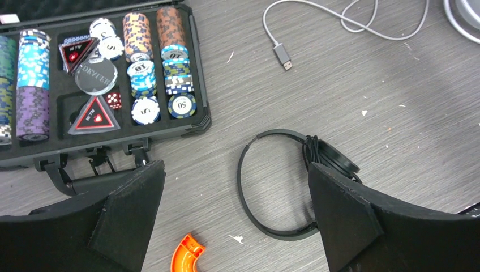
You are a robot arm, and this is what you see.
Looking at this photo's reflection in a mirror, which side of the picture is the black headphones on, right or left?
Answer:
Left.
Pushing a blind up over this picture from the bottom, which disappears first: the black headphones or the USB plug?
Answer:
The black headphones.
